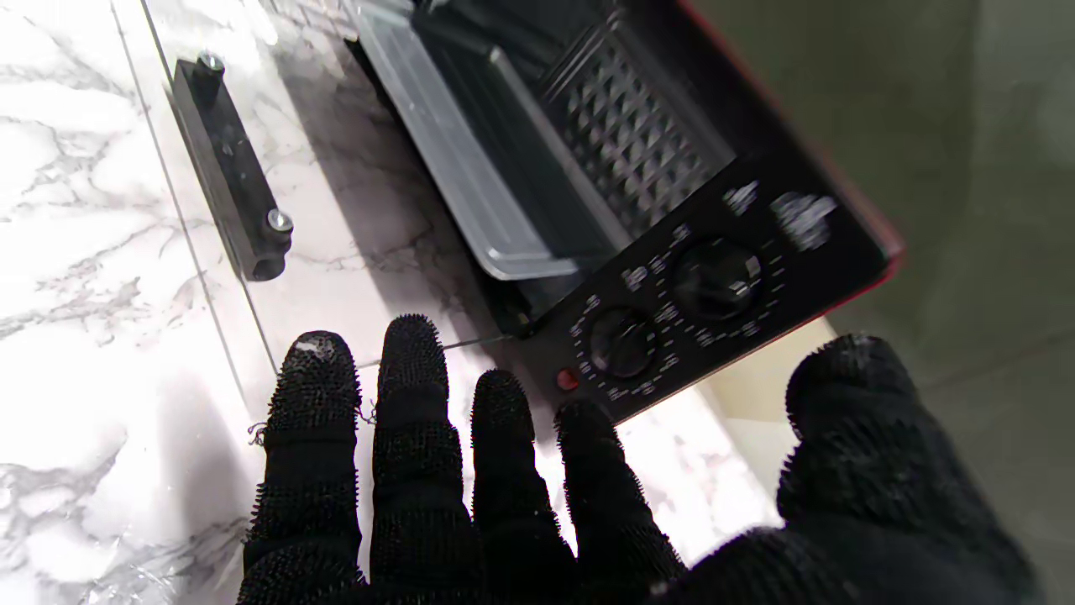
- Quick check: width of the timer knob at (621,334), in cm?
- 4 centimetres
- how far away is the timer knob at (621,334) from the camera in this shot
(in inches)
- 9 inches
